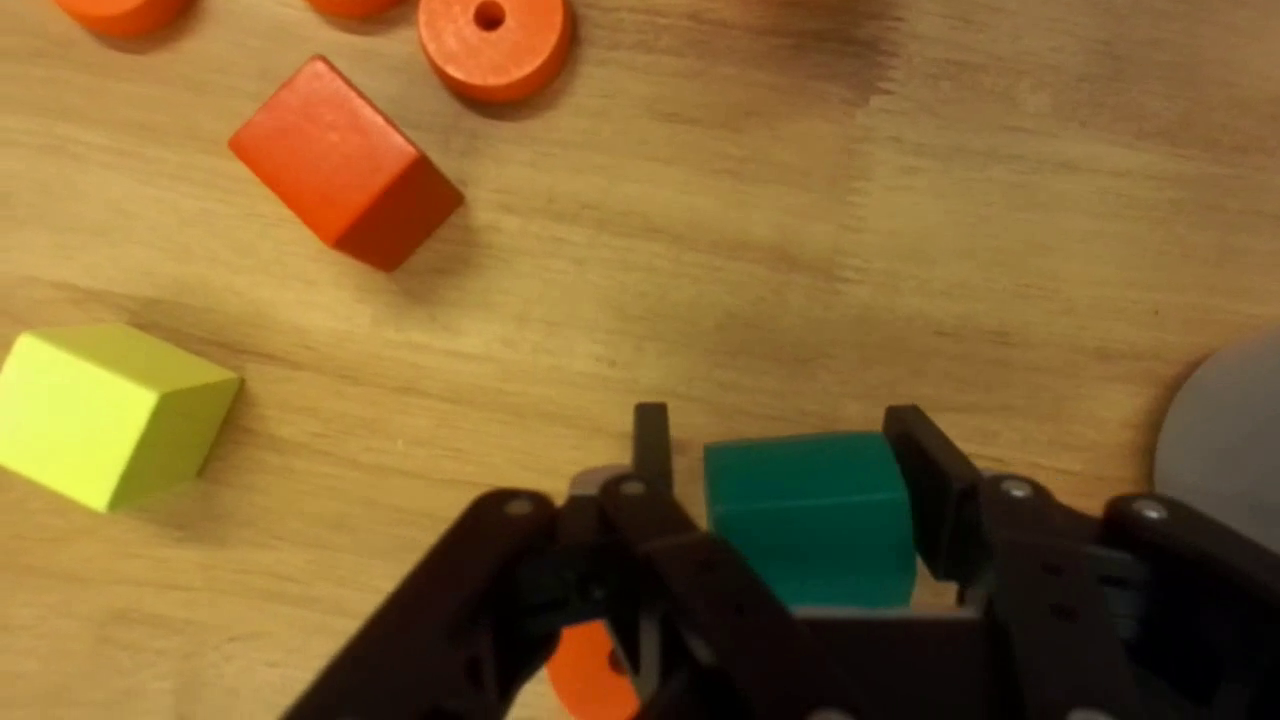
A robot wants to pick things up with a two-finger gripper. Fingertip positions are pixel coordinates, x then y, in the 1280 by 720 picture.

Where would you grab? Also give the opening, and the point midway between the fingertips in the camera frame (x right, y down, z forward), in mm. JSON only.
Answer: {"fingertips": [[263, 254], [459, 92]], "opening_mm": 61, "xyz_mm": [-68, -46, 177]}

